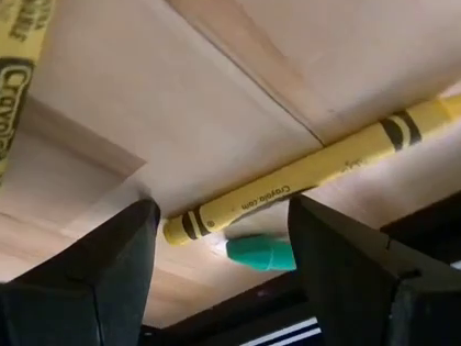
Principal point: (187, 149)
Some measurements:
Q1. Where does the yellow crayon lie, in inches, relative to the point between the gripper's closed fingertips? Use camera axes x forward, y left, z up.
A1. (-0.8, -0.9, 0.5)

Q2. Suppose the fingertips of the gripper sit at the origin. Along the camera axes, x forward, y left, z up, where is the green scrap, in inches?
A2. (0.3, -0.4, -0.6)

